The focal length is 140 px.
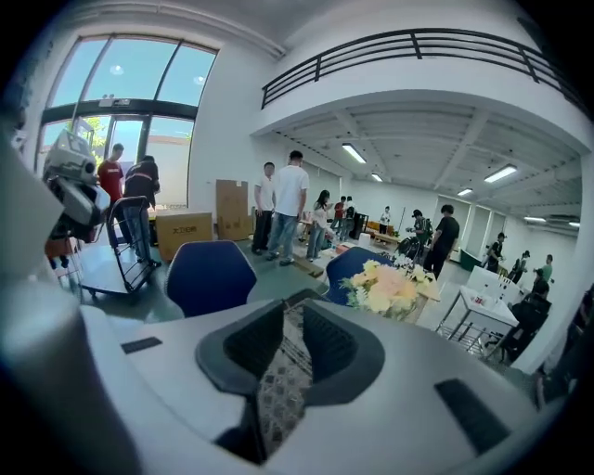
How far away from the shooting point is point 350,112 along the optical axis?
1815 millimetres

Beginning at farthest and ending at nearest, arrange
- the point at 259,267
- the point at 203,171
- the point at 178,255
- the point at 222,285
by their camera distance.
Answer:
the point at 203,171
the point at 259,267
the point at 222,285
the point at 178,255

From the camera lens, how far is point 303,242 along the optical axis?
4308mm

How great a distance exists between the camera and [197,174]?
91.84 inches

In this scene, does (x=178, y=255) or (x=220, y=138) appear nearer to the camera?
(x=178, y=255)

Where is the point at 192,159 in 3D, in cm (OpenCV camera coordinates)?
(-202.6, -146.6, 217.2)

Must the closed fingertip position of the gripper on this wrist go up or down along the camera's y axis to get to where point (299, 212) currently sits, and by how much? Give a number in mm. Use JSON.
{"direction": "up", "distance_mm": 355}

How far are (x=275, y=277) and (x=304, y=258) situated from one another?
1.353m

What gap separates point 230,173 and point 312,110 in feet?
6.747

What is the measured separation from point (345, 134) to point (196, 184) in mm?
3363

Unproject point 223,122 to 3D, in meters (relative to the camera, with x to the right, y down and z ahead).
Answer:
(-1.519, -2.310, 2.257)

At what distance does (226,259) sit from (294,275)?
4.774 ft

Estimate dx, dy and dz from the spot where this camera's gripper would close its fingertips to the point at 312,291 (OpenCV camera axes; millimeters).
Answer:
(86, 234, 558)

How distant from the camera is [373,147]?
2.849 m

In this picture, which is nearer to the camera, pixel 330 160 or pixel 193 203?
pixel 193 203

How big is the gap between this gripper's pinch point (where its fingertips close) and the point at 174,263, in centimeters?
72.3

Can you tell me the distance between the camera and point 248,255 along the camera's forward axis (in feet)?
7.970

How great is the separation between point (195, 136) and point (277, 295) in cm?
318.8

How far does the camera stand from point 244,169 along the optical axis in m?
2.930

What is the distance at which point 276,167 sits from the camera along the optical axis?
345.0cm

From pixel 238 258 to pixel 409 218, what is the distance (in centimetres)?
611.8

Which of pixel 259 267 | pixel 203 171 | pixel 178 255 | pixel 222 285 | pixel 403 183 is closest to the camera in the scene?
pixel 178 255

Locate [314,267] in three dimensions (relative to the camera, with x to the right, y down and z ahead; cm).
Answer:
(33.6, 63.8, 260.2)

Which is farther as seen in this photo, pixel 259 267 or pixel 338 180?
pixel 338 180

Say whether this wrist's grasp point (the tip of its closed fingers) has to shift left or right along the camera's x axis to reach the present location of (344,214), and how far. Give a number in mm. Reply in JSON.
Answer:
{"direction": "right", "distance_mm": 1676}

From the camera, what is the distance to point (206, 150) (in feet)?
7.489

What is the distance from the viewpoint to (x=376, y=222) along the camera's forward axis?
17.625 feet
